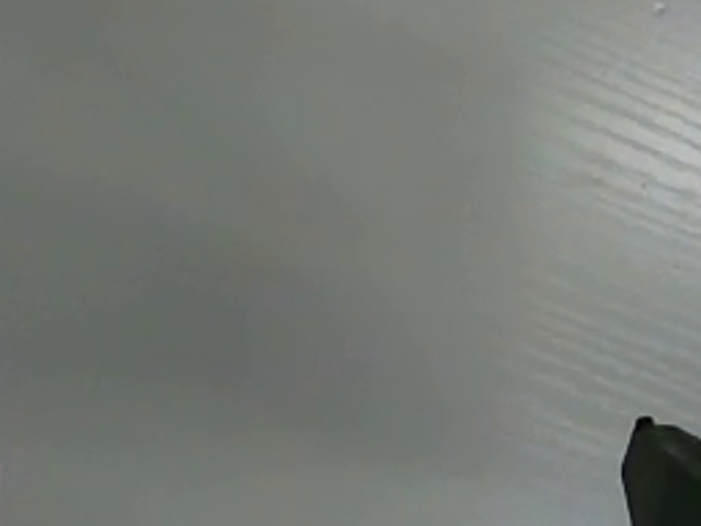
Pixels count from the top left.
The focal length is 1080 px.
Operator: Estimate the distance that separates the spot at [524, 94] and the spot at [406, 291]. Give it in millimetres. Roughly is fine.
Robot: Approx. 51mm
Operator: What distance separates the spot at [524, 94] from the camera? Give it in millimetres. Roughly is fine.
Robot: Approx. 235mm
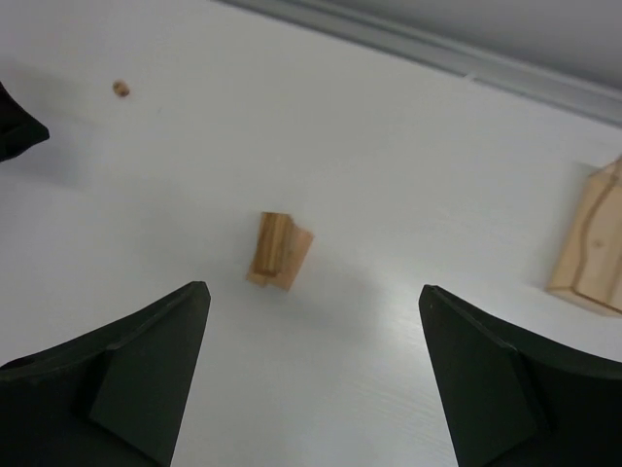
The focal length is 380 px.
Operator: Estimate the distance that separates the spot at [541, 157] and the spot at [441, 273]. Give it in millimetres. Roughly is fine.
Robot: Approx. 191mm
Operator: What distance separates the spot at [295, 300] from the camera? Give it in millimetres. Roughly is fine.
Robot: Approx. 466mm
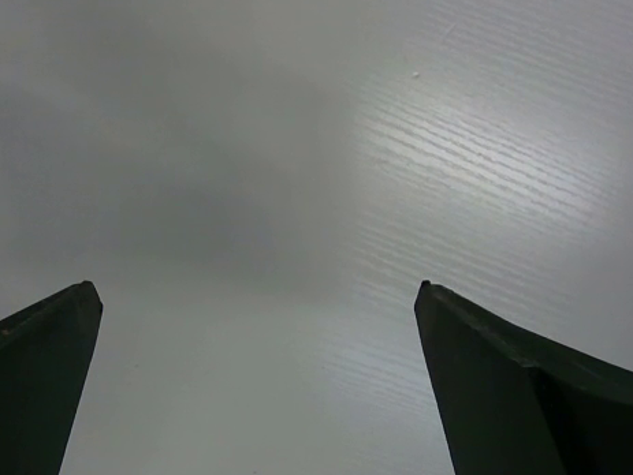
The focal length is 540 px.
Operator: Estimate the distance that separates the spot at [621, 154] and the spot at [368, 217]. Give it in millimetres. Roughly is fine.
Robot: Approx. 113mm
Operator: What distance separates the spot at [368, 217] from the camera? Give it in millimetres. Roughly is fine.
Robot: Approx. 243mm
